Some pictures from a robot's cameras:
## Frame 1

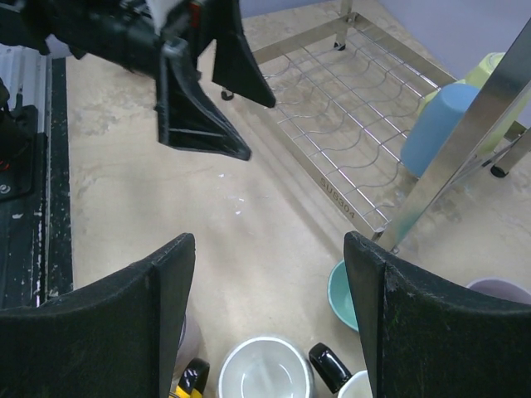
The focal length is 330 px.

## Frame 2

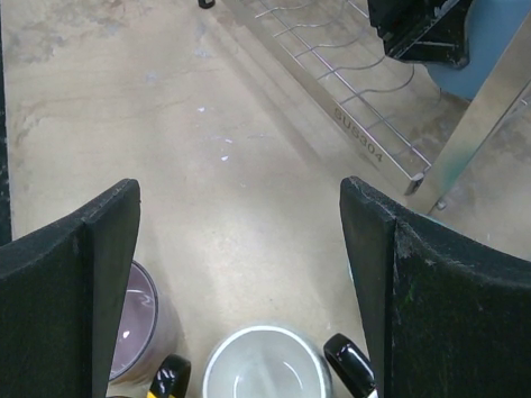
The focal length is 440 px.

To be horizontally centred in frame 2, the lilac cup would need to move right.
